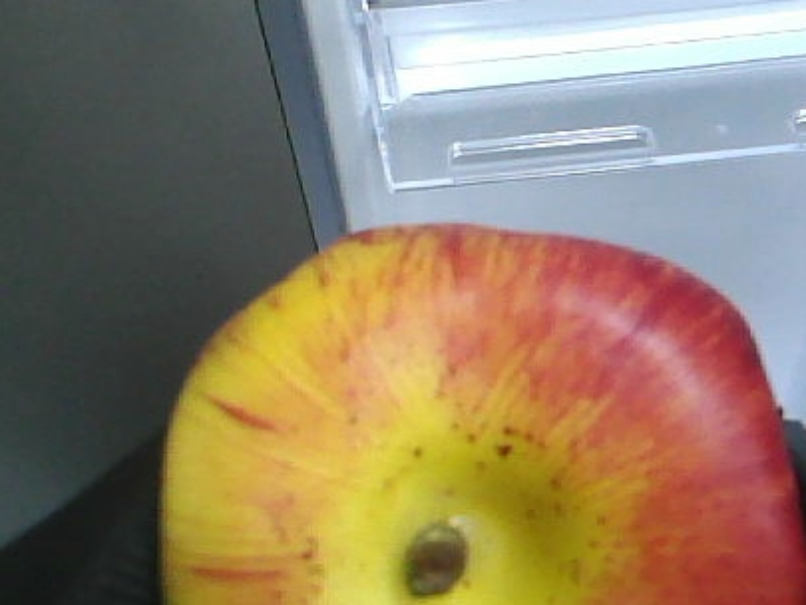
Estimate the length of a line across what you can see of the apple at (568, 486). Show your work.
Real size ≈ 5.8 cm
Opposite edges: (164, 486), (795, 486)
Size in the image = 795 - 164 = 631 px
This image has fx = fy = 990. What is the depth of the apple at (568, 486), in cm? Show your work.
Distance from the camera = focal length * real size / size in the image = 990 * 5.8 / 631 = 9.1 cm
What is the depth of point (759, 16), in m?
0.426
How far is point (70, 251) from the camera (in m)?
1.883
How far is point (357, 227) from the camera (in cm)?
45.4
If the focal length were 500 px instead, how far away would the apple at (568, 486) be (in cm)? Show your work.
Distance from the camera = focal length * real size / size in the image = 500 * 5.8 / 631 = 4.6 cm
